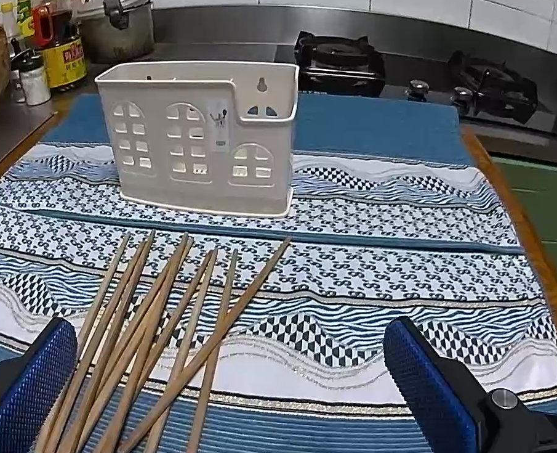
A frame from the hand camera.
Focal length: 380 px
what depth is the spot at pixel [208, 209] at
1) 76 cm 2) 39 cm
2
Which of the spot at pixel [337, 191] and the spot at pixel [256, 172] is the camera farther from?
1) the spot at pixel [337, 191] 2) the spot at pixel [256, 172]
1
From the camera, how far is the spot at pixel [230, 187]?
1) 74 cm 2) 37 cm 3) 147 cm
2
